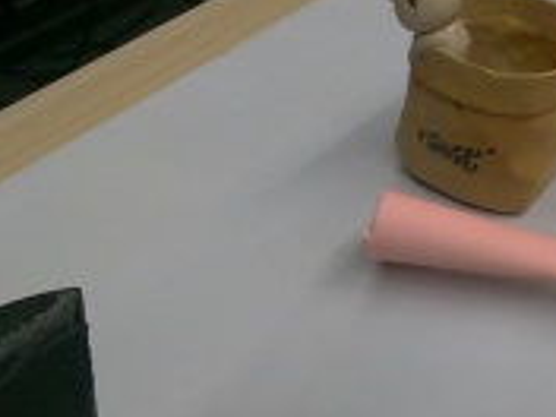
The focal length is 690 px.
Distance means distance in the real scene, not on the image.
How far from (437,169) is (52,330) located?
26.0 cm

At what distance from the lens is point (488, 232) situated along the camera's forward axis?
0.889 ft

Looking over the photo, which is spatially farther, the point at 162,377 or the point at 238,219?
the point at 238,219

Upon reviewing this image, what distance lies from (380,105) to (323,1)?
0.438 ft

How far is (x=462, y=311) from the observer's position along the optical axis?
0.281 m

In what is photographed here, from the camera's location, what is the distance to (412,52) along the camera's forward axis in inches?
11.73

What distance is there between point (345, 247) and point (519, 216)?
8.4 cm

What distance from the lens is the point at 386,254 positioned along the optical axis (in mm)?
281

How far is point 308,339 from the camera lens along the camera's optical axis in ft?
0.923

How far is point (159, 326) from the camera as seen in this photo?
0.297 metres

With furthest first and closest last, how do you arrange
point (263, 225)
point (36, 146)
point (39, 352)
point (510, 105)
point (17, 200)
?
point (36, 146) > point (17, 200) > point (263, 225) > point (510, 105) > point (39, 352)

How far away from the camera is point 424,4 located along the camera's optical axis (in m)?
0.276

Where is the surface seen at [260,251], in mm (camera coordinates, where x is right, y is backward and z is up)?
(-7, -323, -20)

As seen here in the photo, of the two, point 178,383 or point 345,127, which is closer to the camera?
point 178,383

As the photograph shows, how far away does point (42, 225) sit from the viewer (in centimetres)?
35.5

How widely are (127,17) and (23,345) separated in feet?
6.685

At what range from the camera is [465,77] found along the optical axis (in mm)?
278

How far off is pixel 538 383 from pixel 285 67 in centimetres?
25.7

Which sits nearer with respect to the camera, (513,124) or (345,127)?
(513,124)

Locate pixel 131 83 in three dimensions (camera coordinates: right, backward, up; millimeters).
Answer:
(-96, -485, 83)

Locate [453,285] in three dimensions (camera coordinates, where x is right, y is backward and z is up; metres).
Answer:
(0.077, -0.291, -0.034)

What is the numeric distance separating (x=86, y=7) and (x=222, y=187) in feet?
6.149

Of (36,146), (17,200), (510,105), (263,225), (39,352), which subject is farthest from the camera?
(36,146)
